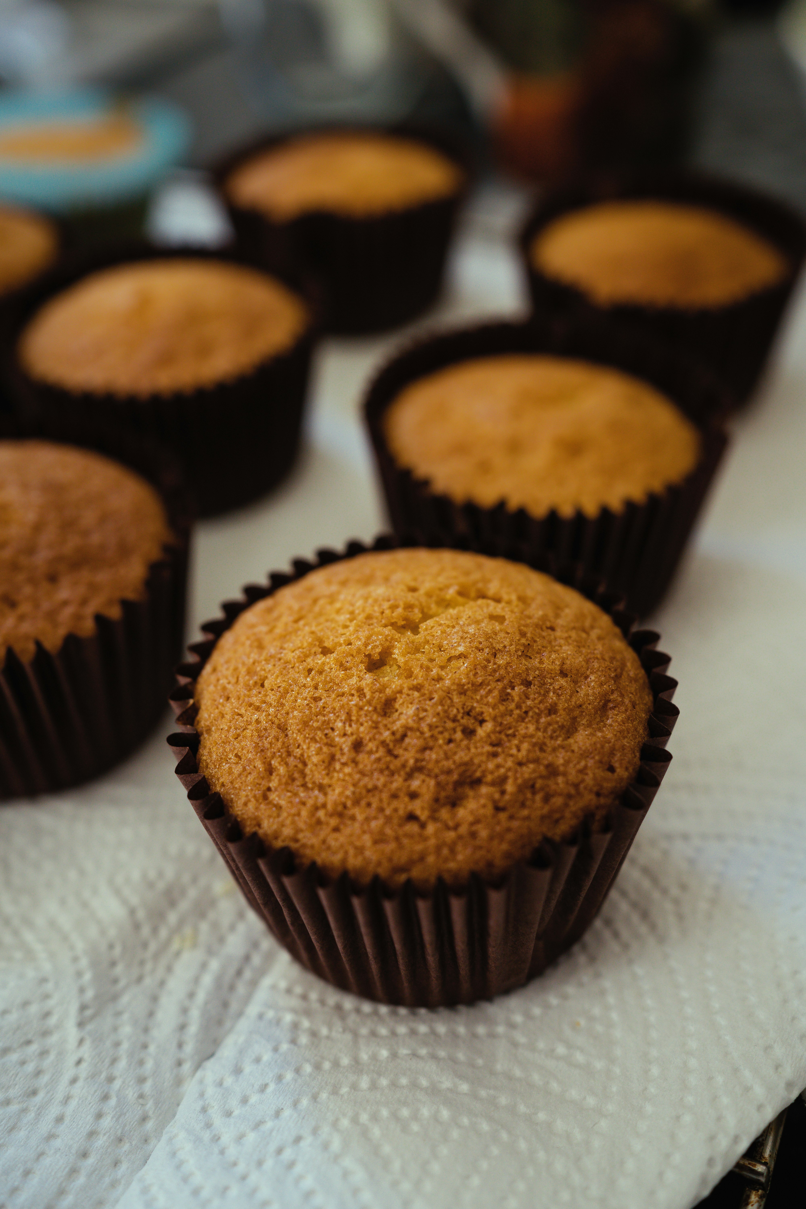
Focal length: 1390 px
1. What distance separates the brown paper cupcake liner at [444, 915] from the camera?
Depth: 19.1 centimetres.
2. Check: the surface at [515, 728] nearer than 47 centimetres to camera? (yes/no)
yes
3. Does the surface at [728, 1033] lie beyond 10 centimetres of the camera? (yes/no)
yes
